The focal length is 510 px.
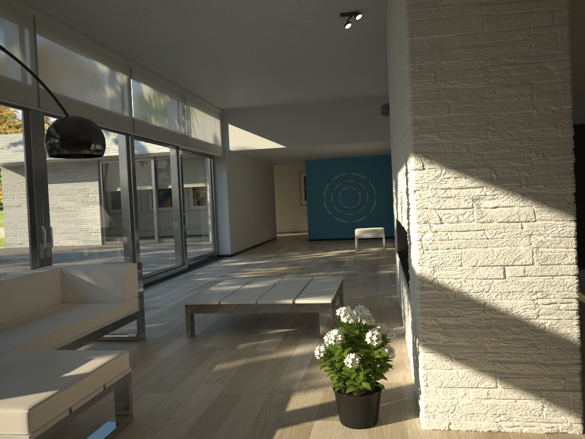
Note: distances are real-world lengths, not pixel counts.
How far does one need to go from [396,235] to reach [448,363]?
327 centimetres

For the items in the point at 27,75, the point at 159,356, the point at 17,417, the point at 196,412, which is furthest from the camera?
the point at 27,75

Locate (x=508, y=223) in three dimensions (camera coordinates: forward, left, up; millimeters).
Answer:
(2287, -974, -46)

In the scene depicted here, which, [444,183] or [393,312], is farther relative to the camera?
[393,312]

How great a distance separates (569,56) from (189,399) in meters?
2.58

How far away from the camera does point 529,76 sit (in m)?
2.25

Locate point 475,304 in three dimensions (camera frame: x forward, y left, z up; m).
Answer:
(2.31, -0.84, -0.42)

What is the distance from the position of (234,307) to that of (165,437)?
1.75 metres

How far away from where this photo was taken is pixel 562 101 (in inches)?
87.6

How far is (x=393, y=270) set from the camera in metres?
7.59

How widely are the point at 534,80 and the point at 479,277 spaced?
0.91 metres

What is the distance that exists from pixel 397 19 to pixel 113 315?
2851 millimetres

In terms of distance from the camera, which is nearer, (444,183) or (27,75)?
(444,183)

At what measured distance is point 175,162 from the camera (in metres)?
8.41

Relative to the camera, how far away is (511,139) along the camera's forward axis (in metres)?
2.27

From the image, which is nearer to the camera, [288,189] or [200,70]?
[200,70]

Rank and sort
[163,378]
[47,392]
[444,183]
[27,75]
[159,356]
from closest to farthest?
1. [47,392]
2. [444,183]
3. [163,378]
4. [159,356]
5. [27,75]

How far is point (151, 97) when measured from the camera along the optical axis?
23.9 feet

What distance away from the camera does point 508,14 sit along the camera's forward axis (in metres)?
2.26

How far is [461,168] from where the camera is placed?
2.30 metres

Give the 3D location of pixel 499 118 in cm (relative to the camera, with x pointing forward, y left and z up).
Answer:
(228, -93, 43)

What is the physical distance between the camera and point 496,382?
7.57ft

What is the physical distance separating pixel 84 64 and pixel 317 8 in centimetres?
264
